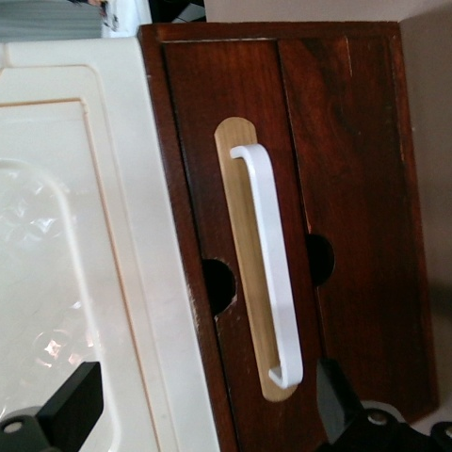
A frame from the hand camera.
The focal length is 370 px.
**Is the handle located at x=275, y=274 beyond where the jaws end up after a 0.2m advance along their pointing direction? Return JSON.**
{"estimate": false}

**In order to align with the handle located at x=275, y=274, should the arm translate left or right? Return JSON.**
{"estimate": "right"}

